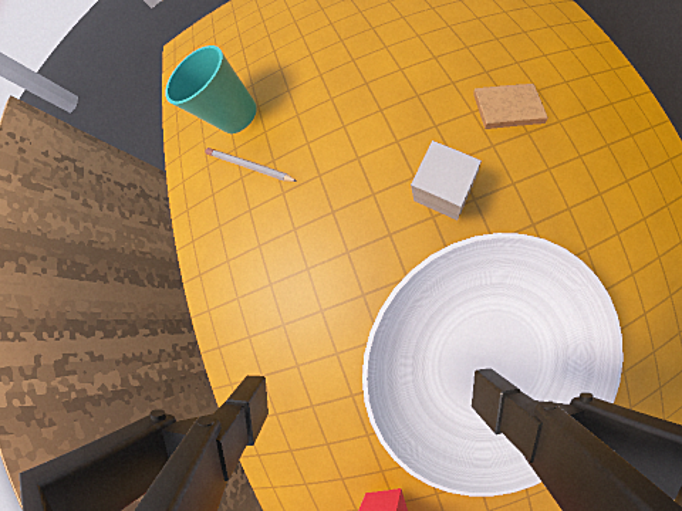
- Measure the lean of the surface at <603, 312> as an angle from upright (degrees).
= 28
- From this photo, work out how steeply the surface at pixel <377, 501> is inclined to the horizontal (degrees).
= 90
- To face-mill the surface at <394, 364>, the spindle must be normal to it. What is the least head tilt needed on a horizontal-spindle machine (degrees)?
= 44
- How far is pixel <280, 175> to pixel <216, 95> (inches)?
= 3.7
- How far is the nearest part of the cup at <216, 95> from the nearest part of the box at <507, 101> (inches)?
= 8.4
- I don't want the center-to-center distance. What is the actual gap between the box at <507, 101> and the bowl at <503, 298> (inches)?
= 4.2
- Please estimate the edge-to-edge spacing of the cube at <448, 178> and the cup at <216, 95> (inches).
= 7.2
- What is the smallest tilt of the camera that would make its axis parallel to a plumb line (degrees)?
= 18
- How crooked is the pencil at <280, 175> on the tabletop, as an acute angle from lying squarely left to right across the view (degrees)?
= 25
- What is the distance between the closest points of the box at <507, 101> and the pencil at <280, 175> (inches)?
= 6.7
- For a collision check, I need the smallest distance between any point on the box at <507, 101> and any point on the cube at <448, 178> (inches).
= 1.9
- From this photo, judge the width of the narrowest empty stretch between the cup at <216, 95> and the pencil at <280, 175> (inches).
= 0.9
